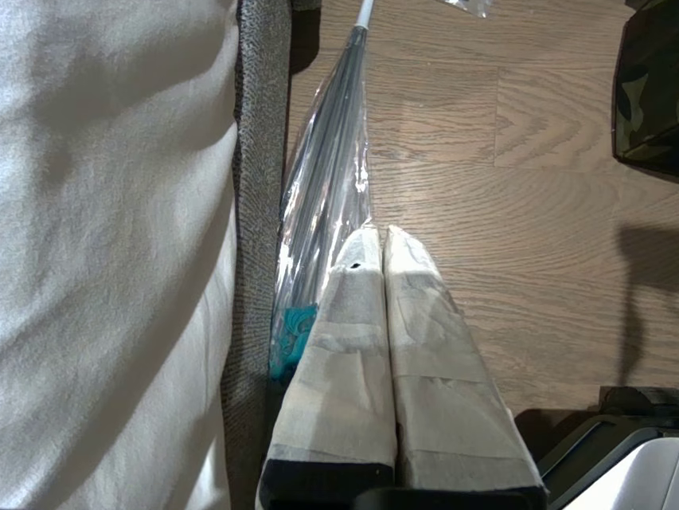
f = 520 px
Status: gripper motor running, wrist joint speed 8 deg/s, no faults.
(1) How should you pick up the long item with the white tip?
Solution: Grip it gently around its narrow end near the white tip, since the shiny clear plastic may be slippery.
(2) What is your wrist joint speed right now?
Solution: 8 deg/s
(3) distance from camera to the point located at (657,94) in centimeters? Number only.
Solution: 58.6
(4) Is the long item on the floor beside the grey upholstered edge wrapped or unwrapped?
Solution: Wrapped in clear plastic
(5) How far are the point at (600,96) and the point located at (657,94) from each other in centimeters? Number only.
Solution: 8.3
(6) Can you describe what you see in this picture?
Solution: Your two pale, cloth-like gripper fingers point over a wooden floor, with a long item in clear plastic lying beside a grey upholstered edge and white fabric, and dark objects on the right.
